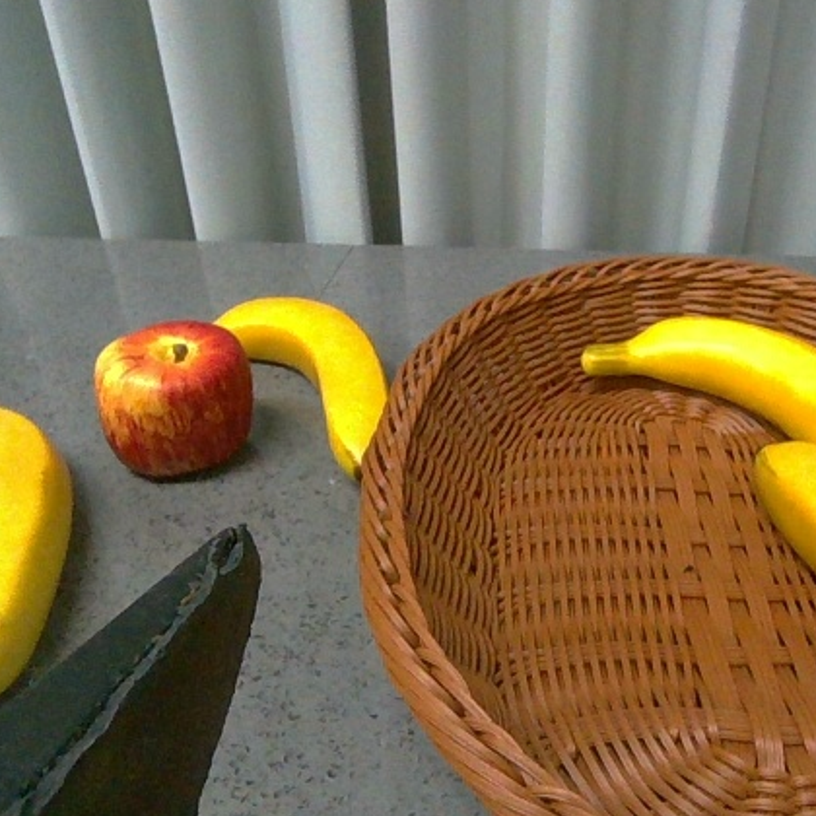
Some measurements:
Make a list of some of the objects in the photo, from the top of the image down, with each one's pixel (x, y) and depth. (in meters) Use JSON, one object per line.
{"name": "yellow banana", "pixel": [319, 340], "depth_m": 0.412}
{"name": "red apple", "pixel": [175, 397], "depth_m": 0.339}

